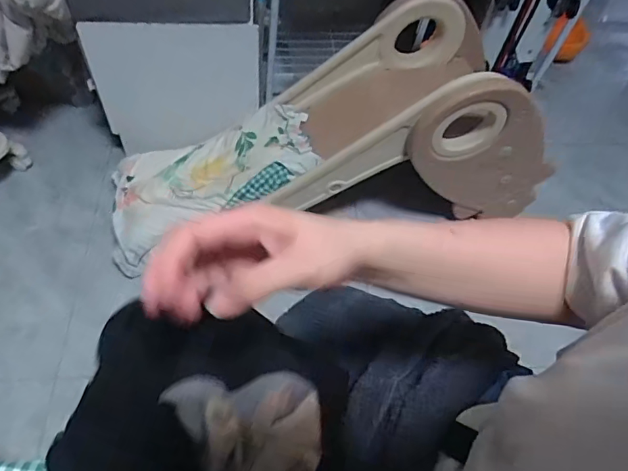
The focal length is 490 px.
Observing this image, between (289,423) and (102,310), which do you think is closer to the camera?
(289,423)

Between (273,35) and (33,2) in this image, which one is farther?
(273,35)

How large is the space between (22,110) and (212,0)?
722mm

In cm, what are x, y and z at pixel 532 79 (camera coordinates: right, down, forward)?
(70.2, -50.5, 162.5)

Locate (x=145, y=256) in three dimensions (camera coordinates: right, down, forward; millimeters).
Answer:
(-436, 55, 1236)

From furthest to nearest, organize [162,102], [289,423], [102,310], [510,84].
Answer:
[162,102] → [102,310] → [510,84] → [289,423]

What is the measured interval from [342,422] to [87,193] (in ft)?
4.069

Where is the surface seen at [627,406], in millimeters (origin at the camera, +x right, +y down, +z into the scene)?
(159, 87, 259)

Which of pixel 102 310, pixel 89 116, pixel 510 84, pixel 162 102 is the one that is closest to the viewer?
pixel 510 84

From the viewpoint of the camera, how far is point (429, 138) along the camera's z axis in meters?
1.170

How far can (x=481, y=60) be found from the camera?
1549 millimetres

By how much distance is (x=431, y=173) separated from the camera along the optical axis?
4.173ft

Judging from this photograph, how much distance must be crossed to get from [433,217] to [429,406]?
960 millimetres

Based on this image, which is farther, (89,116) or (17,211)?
(89,116)

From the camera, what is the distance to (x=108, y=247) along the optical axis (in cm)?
135.9

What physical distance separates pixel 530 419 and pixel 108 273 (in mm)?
1211

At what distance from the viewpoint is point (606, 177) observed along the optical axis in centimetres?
174.9

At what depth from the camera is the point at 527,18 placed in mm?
1465

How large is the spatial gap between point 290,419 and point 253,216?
16.3cm

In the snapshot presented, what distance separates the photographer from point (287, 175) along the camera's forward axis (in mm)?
1227

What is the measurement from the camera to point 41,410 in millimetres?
1065

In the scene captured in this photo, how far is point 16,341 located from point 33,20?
0.787 metres

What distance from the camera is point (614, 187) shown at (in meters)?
1.766
